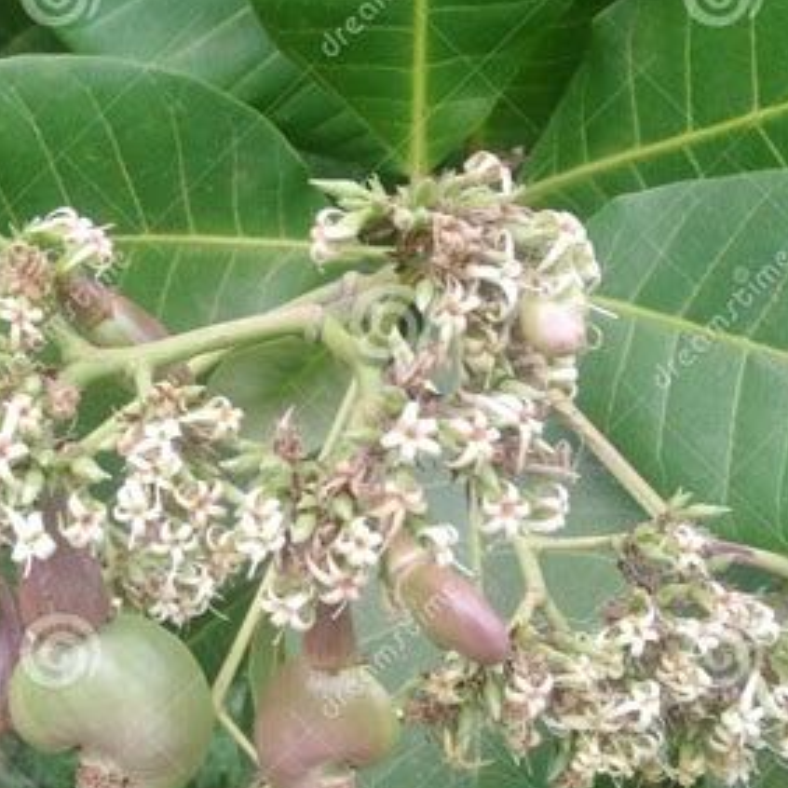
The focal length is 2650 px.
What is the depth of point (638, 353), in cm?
43.4
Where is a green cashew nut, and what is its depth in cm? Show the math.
Location: (115, 711)
Endpoints: (34, 627), (185, 783)
Size in pixels = √((185 - 34)² + (783 - 627)²) = 217 px
True size ≈ 3.3 cm
Distance from the camera = focal length · true size / size in pixels = 2650 · 3.3 / 217 = 40.3 cm
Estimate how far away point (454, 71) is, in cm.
44.3
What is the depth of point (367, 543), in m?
0.39
